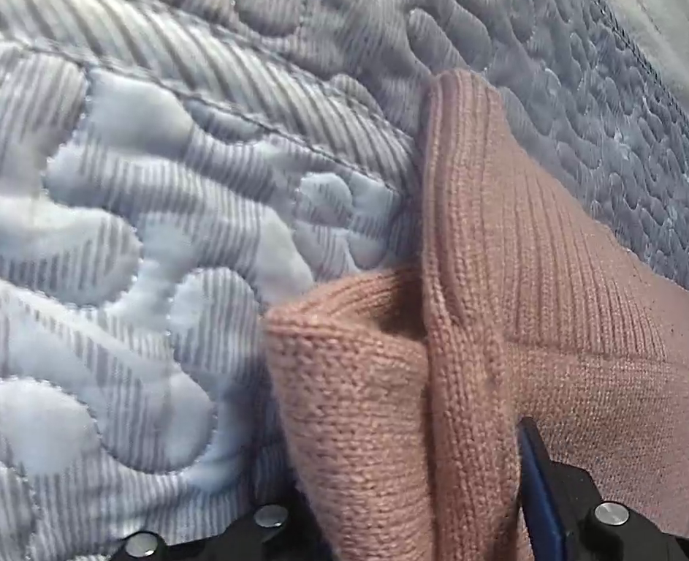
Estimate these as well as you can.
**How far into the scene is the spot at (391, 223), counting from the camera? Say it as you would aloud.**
one hundred seventeen millimetres

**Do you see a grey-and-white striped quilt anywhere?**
yes

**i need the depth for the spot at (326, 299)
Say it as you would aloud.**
eighty-nine millimetres

